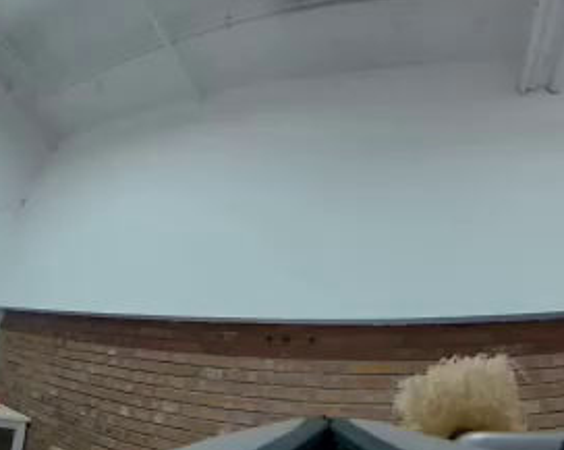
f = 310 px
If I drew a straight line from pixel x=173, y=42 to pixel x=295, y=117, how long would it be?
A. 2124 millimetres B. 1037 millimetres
B.

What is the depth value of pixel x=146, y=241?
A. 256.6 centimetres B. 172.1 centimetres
B.

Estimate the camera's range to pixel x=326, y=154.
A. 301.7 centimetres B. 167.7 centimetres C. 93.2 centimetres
B.

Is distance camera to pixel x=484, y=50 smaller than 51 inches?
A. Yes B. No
B.

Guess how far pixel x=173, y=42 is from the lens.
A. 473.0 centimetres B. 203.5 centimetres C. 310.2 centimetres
B.

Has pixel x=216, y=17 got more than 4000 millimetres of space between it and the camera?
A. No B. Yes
A.

